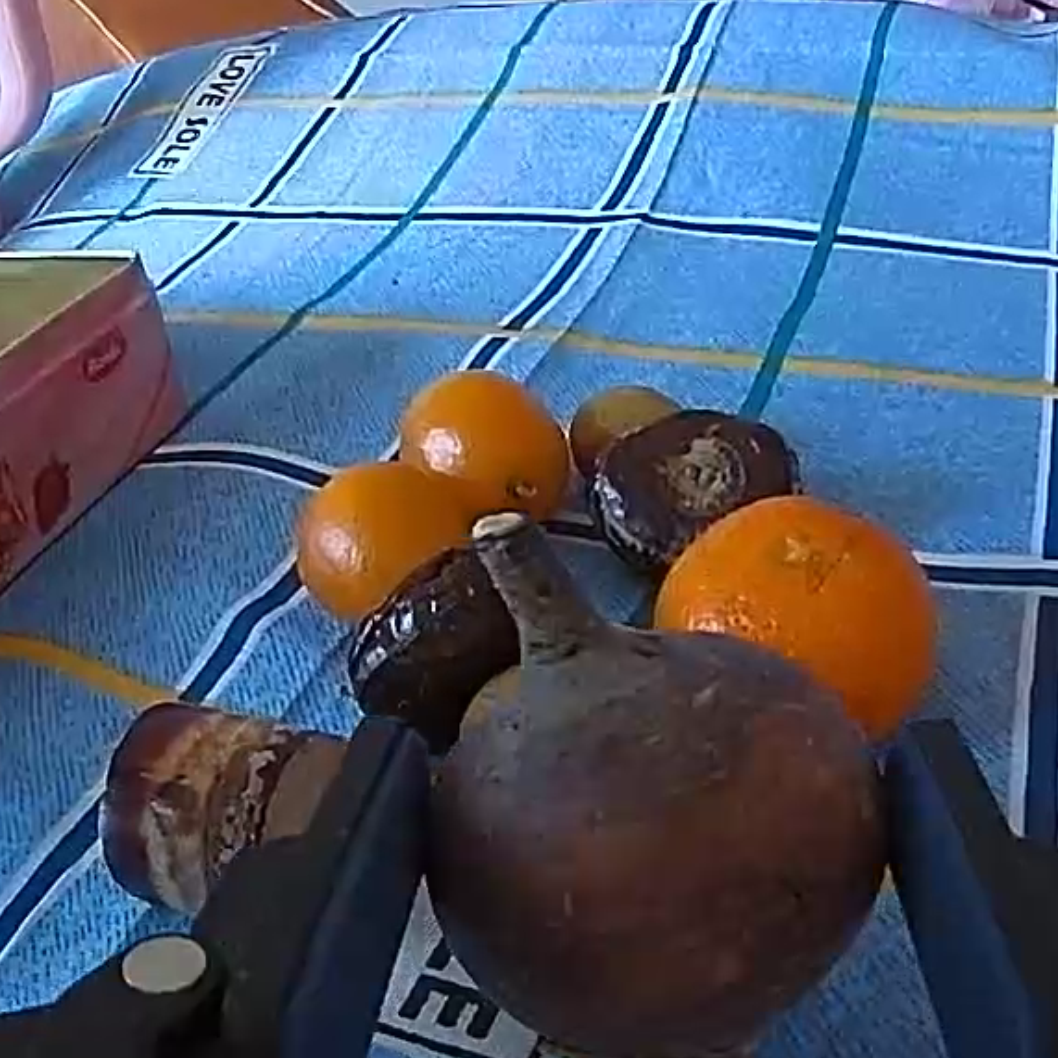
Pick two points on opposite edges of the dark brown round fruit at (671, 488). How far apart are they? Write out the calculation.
Actual span ≈ 3.8 cm
Endpoints: (604, 531), (769, 428)
Span in pixels = √((769 - 604)² + (531 - 428)²) = 195 px
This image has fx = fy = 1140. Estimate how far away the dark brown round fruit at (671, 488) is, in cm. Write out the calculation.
Depth = focal length × actual span / span in pixels = 1140 × 3.8 / 195 = 22.2 cm
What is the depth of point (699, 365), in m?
0.30
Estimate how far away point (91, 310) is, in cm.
26.5
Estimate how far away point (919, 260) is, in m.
0.34
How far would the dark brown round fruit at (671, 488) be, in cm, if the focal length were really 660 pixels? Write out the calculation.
Depth = focal length × actual span / span in pixels = 660 × 3.8 / 195 = 12.9 cm
